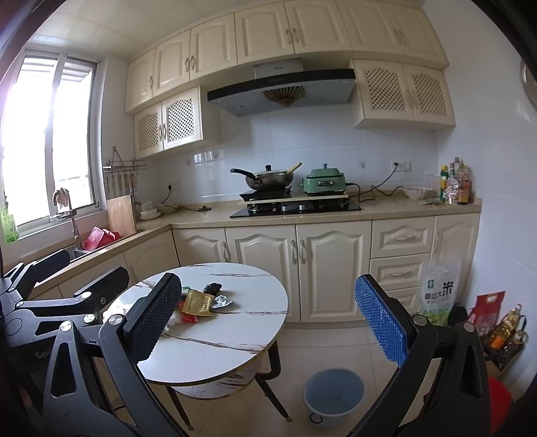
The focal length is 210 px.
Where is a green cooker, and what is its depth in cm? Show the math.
Location: (321, 181)
Edges: (302, 180), (344, 177)
Apparent size = sqrt((344 - 302)^2 + (180 - 177)^2) = 42 px
Physical size: about 21.2 cm
Depth = focal length * physical size / apparent size = 210 * 21.2 / 42 = 106.0 cm
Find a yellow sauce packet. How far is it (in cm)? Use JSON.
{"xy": [198, 302], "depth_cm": 45.4}
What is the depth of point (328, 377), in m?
0.601
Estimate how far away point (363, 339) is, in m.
0.962
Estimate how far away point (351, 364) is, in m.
0.806
